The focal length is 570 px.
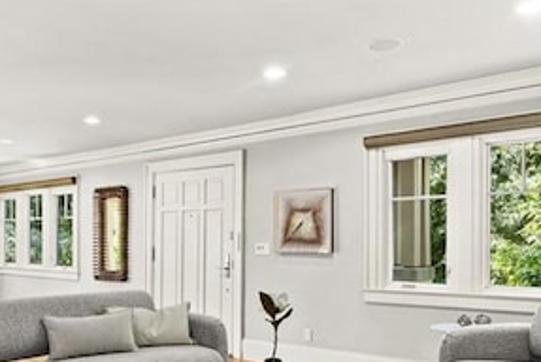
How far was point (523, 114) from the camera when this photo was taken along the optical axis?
14.1 feet

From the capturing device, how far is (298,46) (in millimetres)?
3634

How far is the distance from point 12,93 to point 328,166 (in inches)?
106

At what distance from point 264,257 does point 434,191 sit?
5.40 feet

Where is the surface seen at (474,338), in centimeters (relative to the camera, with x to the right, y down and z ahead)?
(118, 93, 340)

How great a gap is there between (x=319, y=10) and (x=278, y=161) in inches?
96.2

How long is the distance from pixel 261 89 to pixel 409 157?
132 cm

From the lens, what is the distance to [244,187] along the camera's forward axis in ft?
18.6

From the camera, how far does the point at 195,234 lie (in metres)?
5.98

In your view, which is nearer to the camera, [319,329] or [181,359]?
[181,359]

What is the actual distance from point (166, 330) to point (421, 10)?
7.69 ft

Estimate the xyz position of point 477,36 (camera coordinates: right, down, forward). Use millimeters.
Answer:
(1157, -790, 3593)

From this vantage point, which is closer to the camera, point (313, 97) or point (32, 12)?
point (32, 12)

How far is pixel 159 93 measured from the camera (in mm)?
4554

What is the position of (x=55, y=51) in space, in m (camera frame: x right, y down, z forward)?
(-1.36, -0.80, 3.62)

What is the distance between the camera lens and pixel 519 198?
433cm

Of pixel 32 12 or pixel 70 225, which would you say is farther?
pixel 70 225

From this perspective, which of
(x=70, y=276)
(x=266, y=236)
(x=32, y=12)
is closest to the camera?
(x=32, y=12)

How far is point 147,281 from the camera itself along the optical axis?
6.34m

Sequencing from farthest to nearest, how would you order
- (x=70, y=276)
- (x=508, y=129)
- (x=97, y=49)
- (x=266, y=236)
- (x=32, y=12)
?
(x=70, y=276) → (x=266, y=236) → (x=508, y=129) → (x=97, y=49) → (x=32, y=12)

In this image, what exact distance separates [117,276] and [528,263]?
4.38m

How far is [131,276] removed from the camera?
6.54 m

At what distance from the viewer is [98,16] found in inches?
122
